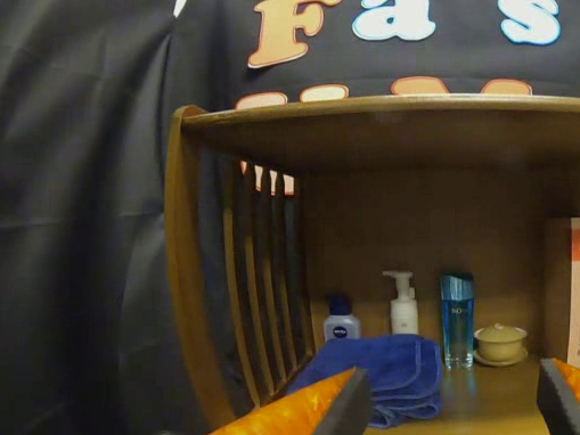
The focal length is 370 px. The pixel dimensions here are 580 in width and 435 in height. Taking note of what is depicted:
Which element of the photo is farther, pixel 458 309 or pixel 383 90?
pixel 383 90

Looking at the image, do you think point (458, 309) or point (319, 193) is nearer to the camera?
point (458, 309)

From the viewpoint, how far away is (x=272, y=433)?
9.6cm

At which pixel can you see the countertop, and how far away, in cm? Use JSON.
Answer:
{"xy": [490, 431], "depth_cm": 31.3}

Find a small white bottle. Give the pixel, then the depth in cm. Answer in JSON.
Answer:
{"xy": [341, 320], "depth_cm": 59.6}

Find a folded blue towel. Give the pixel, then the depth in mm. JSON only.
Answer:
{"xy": [382, 375], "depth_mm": 414}

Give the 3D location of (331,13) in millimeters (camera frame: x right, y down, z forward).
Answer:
(64, -782, 1091)

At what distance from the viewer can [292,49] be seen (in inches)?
43.96

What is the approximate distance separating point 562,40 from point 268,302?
1203mm

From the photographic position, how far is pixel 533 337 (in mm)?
520

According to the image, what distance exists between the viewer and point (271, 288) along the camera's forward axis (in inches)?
20.19

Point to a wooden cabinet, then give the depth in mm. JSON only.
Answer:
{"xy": [457, 129], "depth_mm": 325}

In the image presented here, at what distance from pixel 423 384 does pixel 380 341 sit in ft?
0.366

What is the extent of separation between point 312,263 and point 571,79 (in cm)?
97.7

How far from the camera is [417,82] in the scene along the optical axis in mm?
972

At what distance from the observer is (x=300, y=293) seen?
2.080 ft

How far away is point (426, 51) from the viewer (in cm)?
97.4

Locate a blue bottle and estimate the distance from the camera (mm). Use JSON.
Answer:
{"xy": [457, 318], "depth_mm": 521}

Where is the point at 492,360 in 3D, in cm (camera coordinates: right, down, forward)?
(29.6, 26.3, 47.9)

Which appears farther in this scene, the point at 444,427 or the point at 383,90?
the point at 383,90

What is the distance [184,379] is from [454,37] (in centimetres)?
140.5

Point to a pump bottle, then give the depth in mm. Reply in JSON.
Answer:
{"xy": [402, 304], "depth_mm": 569}

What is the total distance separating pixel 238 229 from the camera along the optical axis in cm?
47.5
